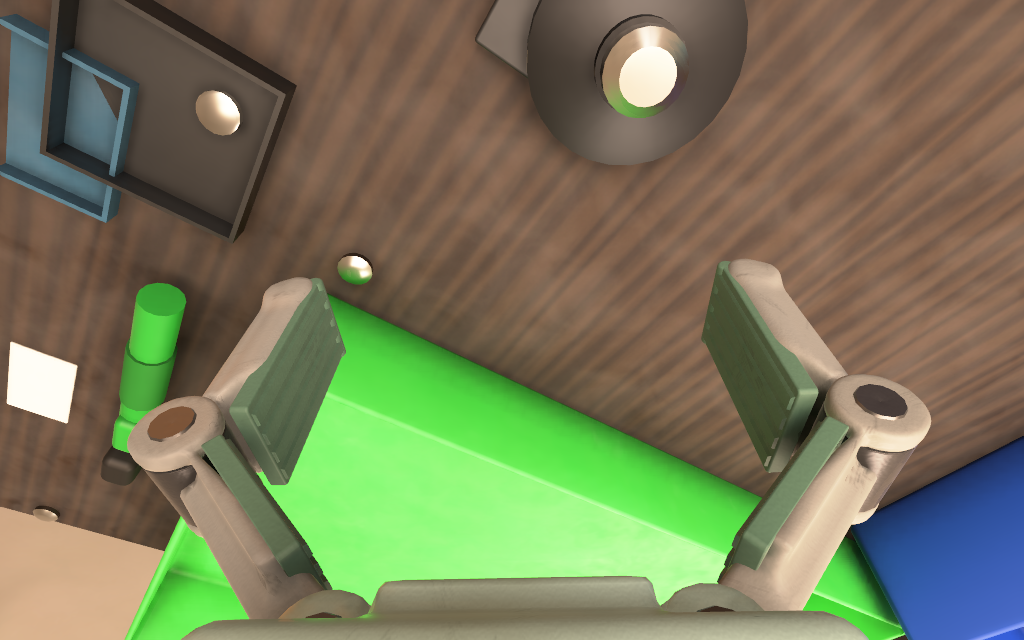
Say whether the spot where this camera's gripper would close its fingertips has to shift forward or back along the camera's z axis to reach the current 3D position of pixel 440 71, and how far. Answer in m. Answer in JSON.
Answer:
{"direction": "forward", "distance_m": 0.154}

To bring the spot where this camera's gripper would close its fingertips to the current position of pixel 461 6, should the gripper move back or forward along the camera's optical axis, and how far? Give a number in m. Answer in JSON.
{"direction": "forward", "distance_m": 0.135}

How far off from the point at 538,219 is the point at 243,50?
192 mm

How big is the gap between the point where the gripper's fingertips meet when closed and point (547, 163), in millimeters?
209

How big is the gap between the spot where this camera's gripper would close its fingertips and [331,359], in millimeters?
50

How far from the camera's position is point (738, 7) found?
0.250 meters

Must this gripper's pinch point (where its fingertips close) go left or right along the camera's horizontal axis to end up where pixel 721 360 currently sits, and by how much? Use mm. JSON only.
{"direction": "right", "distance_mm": 49}

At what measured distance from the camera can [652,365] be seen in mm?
426

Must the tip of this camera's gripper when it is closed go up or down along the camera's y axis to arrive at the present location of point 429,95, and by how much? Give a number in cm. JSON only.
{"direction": "up", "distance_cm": 12.4}

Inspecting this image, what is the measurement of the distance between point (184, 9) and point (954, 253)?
1.621 ft

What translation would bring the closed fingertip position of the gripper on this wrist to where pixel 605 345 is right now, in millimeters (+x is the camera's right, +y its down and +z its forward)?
(72, 24, 277)

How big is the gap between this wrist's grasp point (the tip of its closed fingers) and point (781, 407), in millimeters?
65

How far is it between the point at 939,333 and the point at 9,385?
0.758 meters

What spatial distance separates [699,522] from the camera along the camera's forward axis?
444mm

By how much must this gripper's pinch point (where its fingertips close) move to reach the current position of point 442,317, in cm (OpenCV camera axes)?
(-5.5, 0.2, 26.2)

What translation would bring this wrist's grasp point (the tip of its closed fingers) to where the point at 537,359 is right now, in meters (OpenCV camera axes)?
(0.019, 0.035, 0.287)

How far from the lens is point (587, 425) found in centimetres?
44.8

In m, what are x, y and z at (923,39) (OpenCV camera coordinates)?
(0.218, -0.149, 0.278)

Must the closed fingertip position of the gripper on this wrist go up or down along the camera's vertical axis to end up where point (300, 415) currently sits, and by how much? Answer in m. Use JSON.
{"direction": "down", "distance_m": 0.025}

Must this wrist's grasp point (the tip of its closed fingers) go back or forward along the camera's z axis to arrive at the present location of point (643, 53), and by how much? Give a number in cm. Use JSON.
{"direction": "forward", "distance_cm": 9.7}
